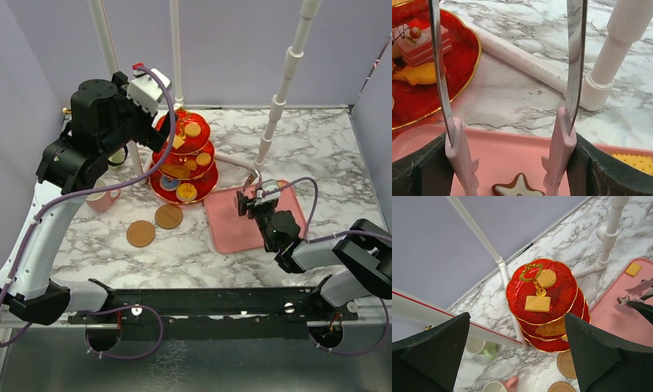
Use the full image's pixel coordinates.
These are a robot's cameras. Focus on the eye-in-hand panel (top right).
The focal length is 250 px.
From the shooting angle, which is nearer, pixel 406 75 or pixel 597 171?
pixel 597 171

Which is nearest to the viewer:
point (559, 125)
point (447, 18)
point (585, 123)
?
point (559, 125)

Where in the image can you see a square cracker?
(635, 163)

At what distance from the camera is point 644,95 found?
350 millimetres

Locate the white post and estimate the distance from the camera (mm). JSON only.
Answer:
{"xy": [624, 30], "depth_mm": 227}

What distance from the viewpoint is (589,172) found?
0.303 feet

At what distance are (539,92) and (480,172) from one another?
0.135 meters

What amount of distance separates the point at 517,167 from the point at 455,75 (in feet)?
0.507

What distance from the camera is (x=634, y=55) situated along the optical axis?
40.8 cm

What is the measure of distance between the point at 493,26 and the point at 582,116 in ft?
0.724

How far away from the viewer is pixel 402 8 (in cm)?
19.3

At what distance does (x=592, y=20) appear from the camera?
46.9 cm

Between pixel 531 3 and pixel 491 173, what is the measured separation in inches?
13.92

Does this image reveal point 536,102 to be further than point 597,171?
Yes

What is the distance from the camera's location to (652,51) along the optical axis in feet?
1.377

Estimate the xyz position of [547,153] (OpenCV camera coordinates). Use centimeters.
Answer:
(2.7, 6.0, 27.4)

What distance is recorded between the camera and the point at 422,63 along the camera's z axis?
339mm

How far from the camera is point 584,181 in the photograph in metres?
0.094

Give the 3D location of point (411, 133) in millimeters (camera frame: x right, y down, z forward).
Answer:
(-119, 38, 271)
